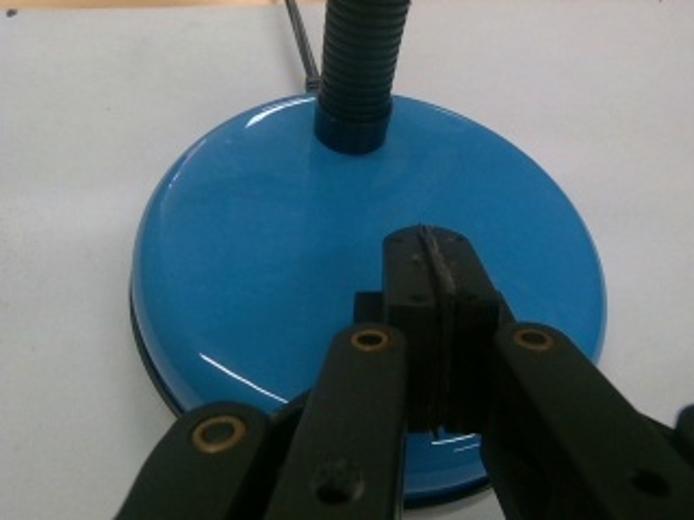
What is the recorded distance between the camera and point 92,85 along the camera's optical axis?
7.85 inches

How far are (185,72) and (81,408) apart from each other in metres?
0.150

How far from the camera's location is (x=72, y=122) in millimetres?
185

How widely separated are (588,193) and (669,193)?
40 mm

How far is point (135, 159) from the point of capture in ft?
0.576

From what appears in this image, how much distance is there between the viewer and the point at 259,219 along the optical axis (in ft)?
0.431

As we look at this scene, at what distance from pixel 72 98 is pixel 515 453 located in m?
0.207

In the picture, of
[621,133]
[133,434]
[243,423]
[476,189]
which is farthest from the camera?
[621,133]

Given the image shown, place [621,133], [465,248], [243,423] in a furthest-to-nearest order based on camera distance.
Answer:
[621,133] > [465,248] > [243,423]

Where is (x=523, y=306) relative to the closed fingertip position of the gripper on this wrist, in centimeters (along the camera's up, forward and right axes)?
(-1.0, 1.1, 3.1)

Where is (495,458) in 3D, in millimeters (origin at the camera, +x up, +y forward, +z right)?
(-31, 73, 24)

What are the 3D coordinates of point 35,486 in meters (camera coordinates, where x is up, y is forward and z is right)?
(-0.051, 0.110, -0.070)

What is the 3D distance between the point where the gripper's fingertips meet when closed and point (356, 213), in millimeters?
32

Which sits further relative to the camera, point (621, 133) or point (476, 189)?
point (621, 133)

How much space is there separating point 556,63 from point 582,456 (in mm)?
255

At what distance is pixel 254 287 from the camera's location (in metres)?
0.119

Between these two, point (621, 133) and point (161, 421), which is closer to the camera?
point (161, 421)

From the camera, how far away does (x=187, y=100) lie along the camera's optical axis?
0.199m

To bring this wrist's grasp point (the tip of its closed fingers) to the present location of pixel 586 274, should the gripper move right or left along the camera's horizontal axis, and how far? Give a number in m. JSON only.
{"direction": "right", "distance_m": 0.053}

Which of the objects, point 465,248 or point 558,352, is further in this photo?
point 465,248

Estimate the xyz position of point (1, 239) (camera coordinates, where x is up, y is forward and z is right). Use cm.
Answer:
(0.6, 14.9, -10.6)

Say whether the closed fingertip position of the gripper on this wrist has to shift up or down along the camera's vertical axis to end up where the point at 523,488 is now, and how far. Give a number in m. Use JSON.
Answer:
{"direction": "down", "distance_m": 0.030}

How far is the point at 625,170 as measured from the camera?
0.661 ft

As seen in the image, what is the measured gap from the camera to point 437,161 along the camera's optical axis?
152 millimetres

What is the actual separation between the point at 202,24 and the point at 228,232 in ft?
0.525

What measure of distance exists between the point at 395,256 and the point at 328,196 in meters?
0.049

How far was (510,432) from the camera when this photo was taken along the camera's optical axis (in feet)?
0.220
